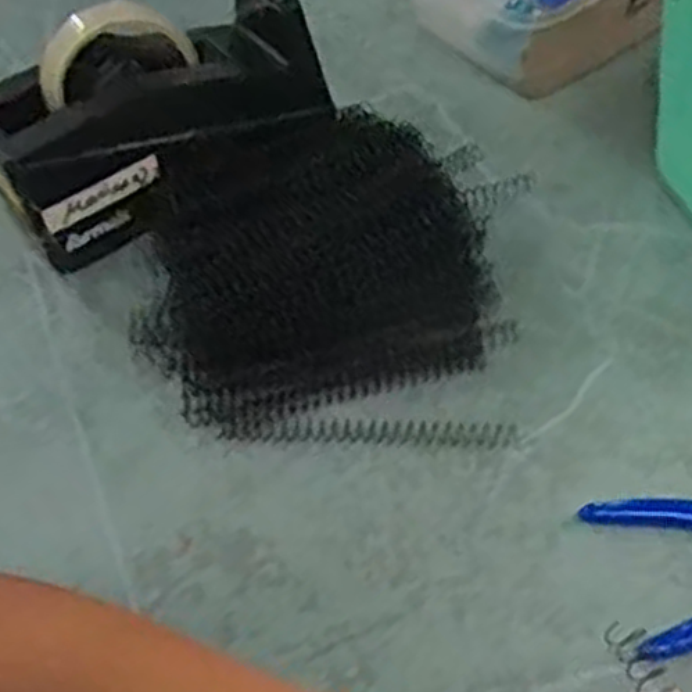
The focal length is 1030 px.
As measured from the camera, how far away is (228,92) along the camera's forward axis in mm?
649

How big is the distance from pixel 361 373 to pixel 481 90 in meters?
0.267

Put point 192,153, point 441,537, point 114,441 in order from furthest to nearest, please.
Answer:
point 192,153
point 114,441
point 441,537

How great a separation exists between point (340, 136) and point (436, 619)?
12.57 inches

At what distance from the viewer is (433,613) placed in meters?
0.470

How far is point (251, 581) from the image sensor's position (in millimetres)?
502

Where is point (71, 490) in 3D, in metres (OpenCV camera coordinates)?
(-0.144, 0.075, 0.557)

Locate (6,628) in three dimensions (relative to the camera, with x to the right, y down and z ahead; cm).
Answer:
(-10.6, 8.8, 33.4)

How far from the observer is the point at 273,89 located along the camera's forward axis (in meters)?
0.657

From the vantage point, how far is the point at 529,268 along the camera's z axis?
58.5cm

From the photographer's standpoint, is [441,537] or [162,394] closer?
[441,537]

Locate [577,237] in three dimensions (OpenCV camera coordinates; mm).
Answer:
(137, -64, 598)

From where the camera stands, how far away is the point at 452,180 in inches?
23.86

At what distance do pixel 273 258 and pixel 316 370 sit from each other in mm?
69

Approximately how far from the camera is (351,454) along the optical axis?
53.0 cm

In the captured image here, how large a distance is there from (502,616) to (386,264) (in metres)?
0.210

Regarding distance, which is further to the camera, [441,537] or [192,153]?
[192,153]

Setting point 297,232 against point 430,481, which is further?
point 297,232

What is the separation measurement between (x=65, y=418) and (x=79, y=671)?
0.964 ft

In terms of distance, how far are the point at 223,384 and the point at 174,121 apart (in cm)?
17.8

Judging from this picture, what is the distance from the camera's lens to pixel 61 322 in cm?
63.0

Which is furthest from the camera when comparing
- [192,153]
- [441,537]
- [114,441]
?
[192,153]

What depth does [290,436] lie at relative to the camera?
1.782 feet
